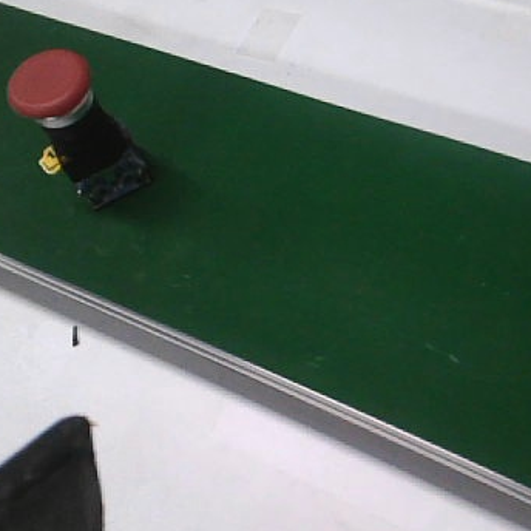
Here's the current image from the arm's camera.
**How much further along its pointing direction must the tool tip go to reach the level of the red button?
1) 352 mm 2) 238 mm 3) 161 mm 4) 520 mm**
2) 238 mm

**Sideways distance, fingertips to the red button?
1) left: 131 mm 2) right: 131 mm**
1) left: 131 mm

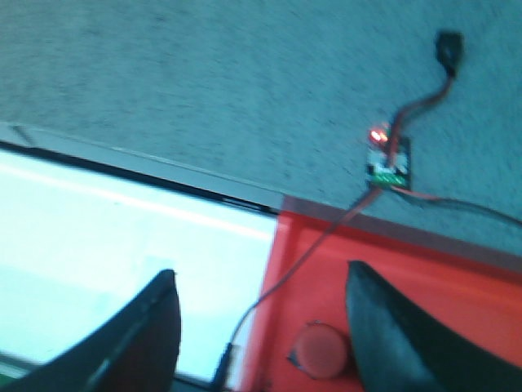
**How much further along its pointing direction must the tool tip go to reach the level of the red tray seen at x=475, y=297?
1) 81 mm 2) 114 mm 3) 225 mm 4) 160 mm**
3) 225 mm

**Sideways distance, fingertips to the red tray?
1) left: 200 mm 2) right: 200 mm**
2) right: 200 mm

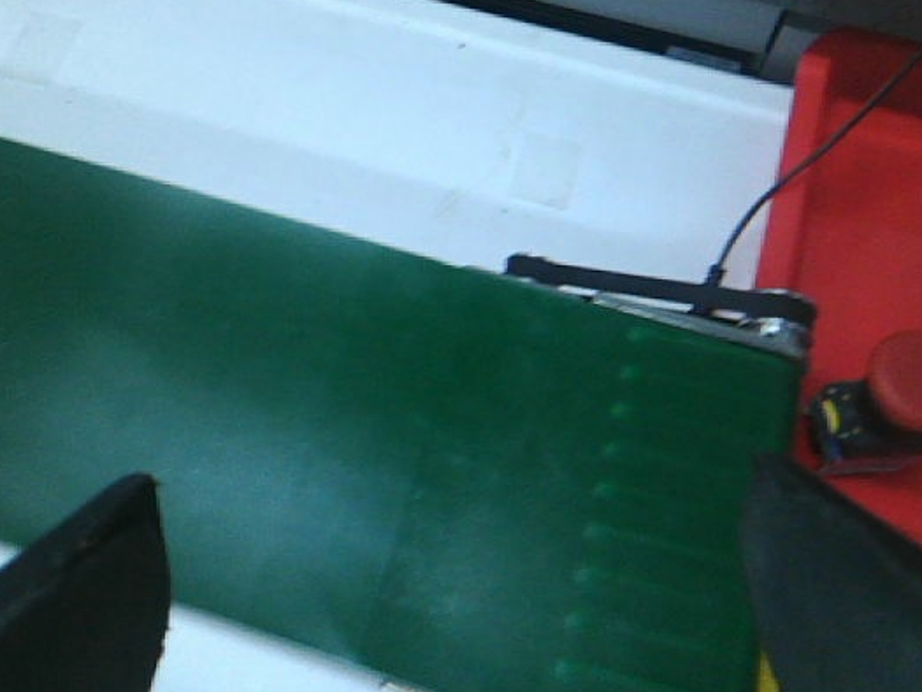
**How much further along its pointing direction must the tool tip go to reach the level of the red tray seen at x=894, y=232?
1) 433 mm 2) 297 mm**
2) 297 mm

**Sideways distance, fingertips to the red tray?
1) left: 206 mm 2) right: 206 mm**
2) right: 206 mm

